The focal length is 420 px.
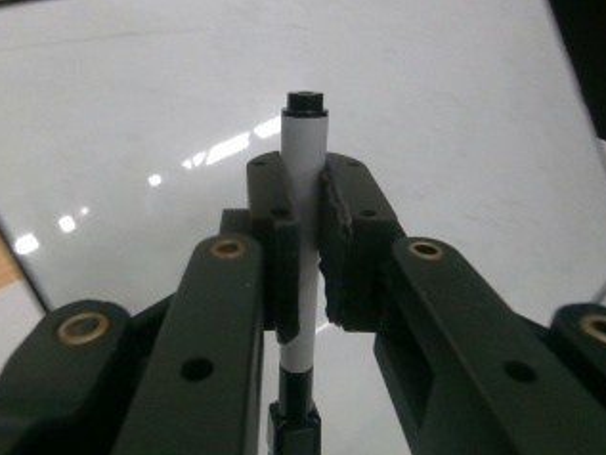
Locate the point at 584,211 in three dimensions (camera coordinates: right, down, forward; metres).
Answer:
(0.215, -0.012, 0.331)

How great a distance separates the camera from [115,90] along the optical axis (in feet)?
0.541

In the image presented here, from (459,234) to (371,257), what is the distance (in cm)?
19.0

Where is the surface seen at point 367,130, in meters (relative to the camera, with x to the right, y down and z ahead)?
(0.035, -0.053, 0.231)

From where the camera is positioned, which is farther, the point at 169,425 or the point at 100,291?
the point at 100,291

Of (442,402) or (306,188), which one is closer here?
(442,402)

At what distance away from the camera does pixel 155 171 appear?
170 millimetres

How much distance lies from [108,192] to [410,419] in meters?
0.137

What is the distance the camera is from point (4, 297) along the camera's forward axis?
0.297m

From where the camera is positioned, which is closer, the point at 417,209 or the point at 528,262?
the point at 417,209

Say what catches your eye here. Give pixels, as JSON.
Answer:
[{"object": "marker", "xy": [304, 218]}]

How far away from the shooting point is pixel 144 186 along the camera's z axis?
6.57 inches

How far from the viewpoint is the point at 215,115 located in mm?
186

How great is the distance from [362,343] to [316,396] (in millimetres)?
36

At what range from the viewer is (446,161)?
0.260m

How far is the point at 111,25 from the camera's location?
0.167 m

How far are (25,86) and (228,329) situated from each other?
0.145 meters

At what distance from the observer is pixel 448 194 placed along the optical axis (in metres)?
0.259
